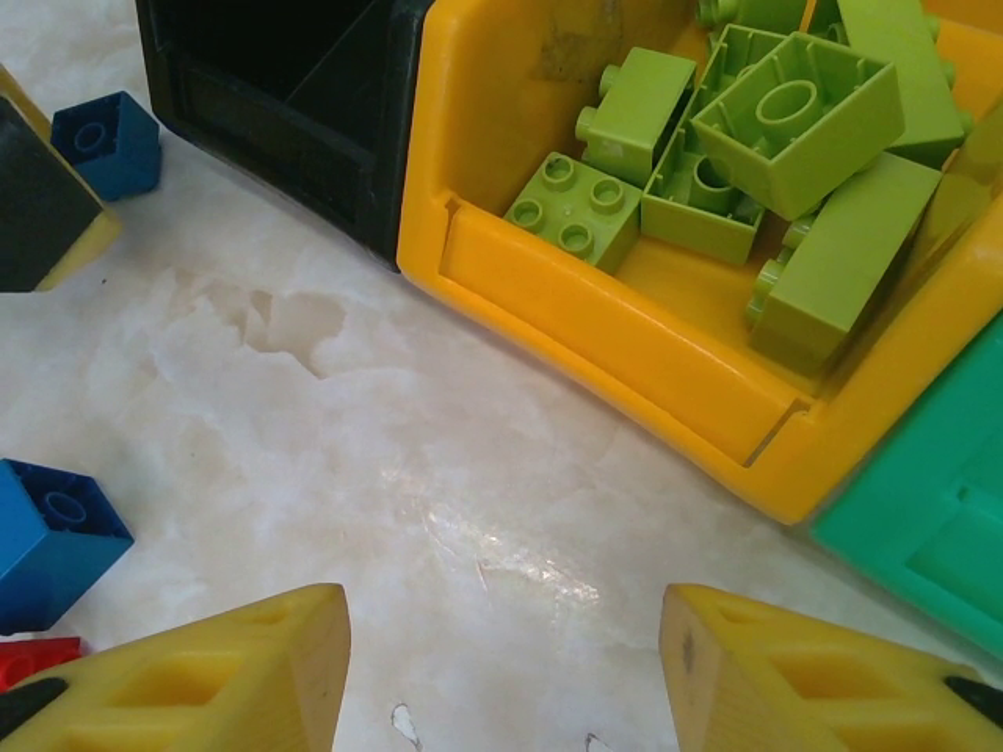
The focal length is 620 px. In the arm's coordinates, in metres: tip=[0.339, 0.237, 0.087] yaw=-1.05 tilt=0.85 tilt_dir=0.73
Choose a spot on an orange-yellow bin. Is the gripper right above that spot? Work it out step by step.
Orange-yellow bin: pixel (611, 337)
Going straight down, the gripper lands at: (569, 618)
Error right in the picture ~ 0.018 m
Error up in the picture ~ 0.059 m
Picture right, in the arm's axes = (cos(yaw), sin(yaw)) = (cos(-1.05), sin(-1.05)) = (0.498, -0.867)
Picture up, in the arm's axes = (-sin(yaw), cos(yaw)) = (0.867, 0.498)
Move = error right * picture right + error up * picture up = 0.018 * (0.498, -0.867) + 0.059 * (0.867, 0.498) = (0.060, 0.014) m
New position = tip + move = (0.339, 0.237) + (0.060, 0.014) = (0.399, 0.251) m
Length of the move = sqrt(0.060**2 + 0.014**2) = 0.062 m
Lined up (within 0.02 m)? 0.062 >= 0.02, so no
